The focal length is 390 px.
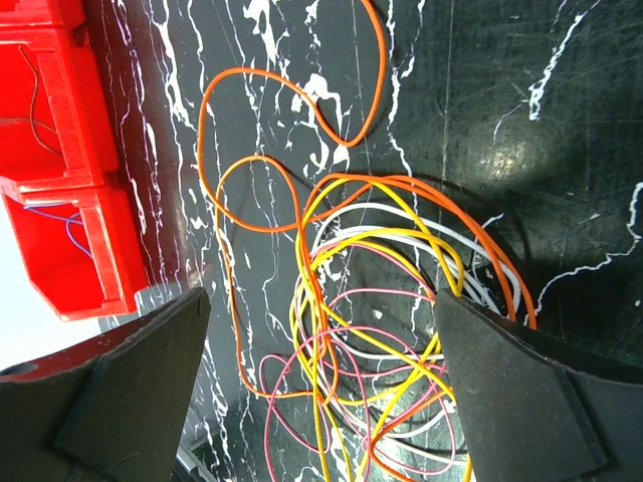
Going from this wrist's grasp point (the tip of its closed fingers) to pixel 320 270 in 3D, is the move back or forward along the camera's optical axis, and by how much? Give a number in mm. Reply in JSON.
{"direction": "forward", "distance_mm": 52}

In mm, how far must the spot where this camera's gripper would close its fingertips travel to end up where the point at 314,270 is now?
55

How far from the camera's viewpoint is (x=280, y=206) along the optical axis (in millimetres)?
209

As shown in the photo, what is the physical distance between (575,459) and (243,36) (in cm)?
20.6

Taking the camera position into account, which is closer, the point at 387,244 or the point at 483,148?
the point at 483,148

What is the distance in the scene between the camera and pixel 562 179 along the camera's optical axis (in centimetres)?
11.3

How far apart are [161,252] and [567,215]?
12.65 inches

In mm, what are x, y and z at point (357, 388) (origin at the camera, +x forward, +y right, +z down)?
(207, 17, 75)

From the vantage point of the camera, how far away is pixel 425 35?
13.0 centimetres

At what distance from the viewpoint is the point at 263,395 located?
282mm

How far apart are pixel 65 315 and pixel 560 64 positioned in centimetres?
41.4

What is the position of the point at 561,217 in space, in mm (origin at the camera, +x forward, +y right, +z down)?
(116, 70, -8)

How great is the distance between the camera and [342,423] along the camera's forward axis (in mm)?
226

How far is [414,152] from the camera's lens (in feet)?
0.476

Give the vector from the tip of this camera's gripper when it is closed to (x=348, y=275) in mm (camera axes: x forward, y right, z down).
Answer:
(39, 13, -5)

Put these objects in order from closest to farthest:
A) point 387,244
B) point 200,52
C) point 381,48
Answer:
1. point 381,48
2. point 387,244
3. point 200,52

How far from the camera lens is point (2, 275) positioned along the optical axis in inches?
22.85

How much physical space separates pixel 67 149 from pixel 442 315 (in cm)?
32.4

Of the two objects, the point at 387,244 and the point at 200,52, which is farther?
the point at 200,52

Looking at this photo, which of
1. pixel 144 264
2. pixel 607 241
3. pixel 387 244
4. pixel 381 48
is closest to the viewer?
pixel 607 241

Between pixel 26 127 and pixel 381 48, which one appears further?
pixel 26 127

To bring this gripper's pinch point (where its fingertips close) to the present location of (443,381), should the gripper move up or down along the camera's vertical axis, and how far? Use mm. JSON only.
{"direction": "down", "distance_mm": 35}

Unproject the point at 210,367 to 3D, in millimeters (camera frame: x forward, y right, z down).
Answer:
(344, -101, 107)

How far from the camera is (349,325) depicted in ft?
0.623

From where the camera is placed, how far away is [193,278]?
31.6 centimetres

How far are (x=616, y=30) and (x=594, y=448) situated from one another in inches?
3.80

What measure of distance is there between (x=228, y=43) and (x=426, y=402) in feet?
0.659
